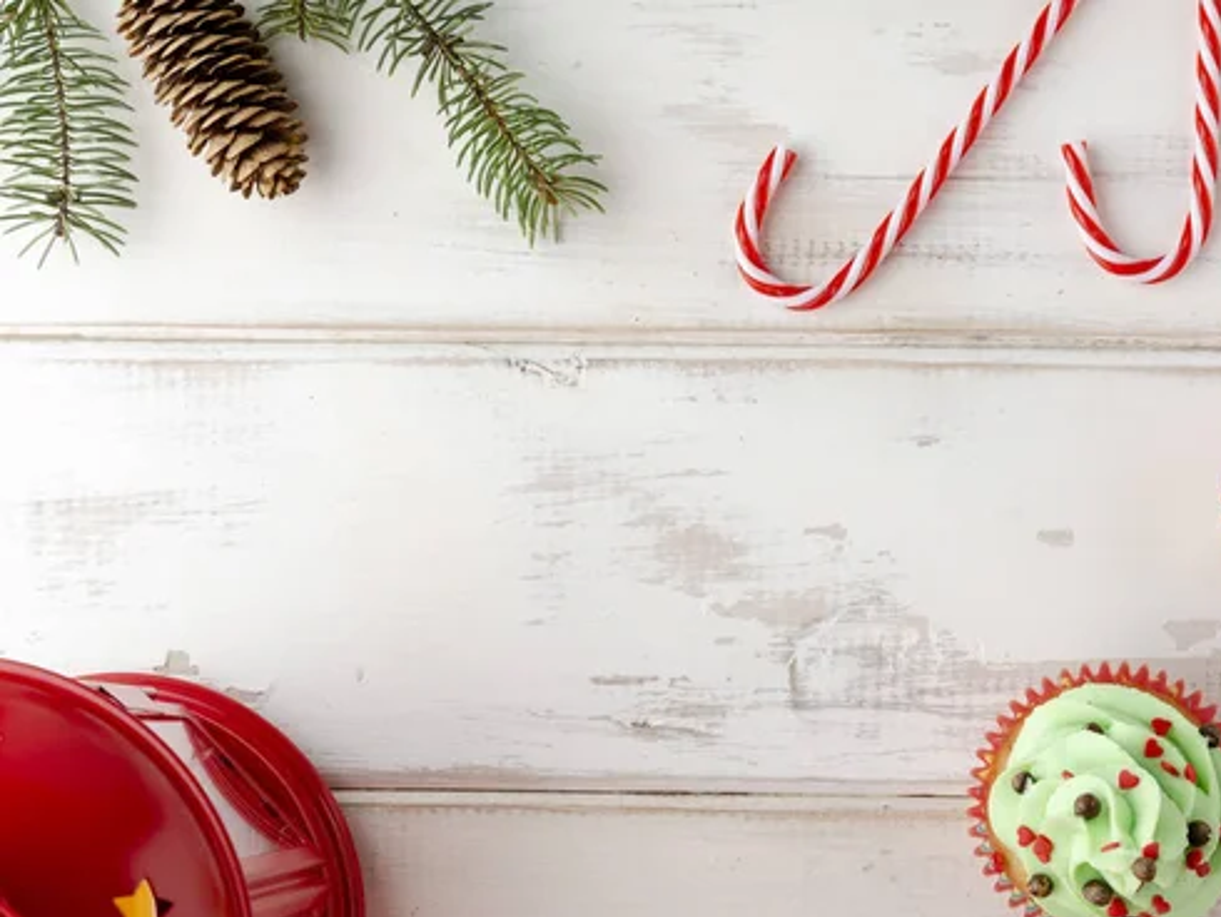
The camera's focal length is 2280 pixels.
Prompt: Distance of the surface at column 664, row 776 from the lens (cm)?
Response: 61.3 centimetres

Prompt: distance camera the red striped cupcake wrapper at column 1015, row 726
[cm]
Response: 59.2 centimetres

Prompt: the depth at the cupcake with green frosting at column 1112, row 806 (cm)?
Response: 54.2 centimetres

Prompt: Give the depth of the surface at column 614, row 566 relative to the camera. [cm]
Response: 61.5 centimetres

